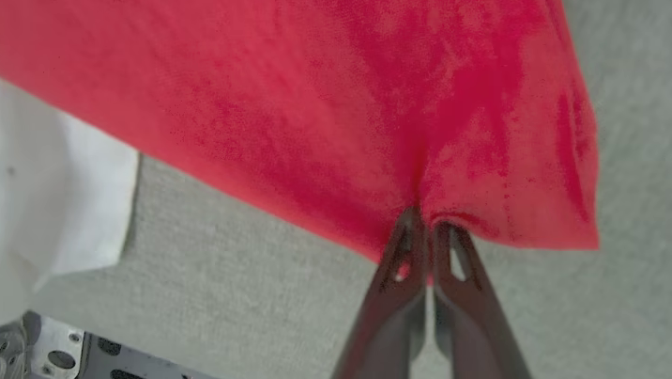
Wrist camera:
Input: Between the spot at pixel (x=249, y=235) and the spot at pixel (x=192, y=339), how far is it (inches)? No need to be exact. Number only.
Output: 2
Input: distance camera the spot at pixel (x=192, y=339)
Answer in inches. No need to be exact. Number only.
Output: 7
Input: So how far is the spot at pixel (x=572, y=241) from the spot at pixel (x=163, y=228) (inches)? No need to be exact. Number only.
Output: 5
